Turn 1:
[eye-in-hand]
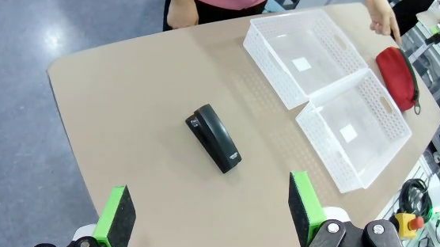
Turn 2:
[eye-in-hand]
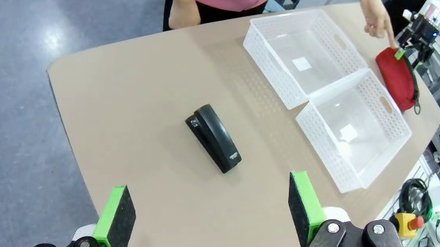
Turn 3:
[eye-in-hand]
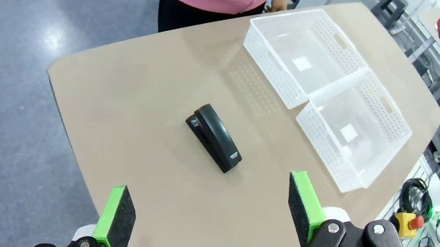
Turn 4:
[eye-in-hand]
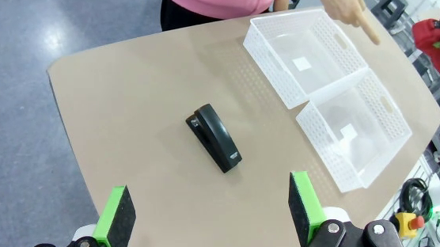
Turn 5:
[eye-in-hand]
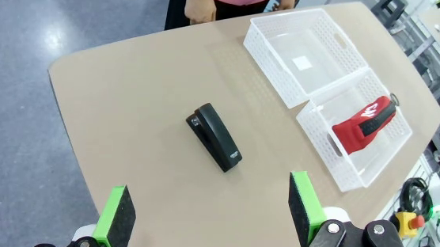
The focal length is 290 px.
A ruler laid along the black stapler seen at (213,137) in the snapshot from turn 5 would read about 0.114 m.
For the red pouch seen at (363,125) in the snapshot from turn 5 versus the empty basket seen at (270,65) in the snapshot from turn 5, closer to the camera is the red pouch.
